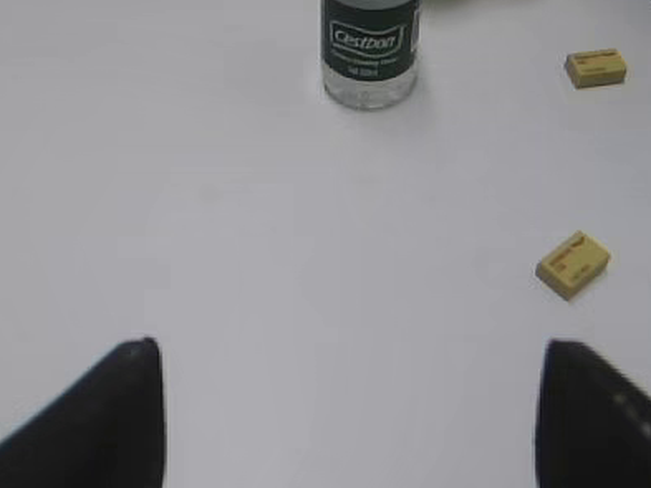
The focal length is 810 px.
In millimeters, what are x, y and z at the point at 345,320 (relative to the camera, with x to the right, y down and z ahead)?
(9, 36, 389)

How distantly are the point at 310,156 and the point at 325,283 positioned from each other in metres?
0.090

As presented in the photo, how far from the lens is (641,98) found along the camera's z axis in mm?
489

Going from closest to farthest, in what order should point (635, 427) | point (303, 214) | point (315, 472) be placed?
point (635, 427), point (315, 472), point (303, 214)

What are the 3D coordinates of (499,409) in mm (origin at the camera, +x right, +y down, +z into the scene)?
(75, 71, 360)

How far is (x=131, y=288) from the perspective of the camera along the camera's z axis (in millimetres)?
402

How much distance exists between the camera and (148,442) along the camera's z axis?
4.47 inches

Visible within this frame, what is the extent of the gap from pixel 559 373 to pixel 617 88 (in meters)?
0.429

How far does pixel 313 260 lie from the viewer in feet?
1.349

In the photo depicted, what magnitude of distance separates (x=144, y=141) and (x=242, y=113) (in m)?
0.059

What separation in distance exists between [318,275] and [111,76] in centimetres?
20.1

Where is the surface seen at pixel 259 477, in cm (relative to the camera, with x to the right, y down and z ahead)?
(-2.7, 9.5, 34.1)

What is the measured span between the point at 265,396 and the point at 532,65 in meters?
0.280

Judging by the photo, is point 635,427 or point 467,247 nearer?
point 635,427

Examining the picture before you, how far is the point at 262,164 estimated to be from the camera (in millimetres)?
454

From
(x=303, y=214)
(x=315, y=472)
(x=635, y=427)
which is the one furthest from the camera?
(x=303, y=214)

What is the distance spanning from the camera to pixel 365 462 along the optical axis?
345 millimetres

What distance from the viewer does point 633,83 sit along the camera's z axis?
0.498m

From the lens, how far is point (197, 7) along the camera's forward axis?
54.8 cm

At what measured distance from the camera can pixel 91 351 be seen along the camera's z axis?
0.380 meters

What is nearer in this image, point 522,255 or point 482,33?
point 522,255

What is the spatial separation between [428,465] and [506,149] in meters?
0.196
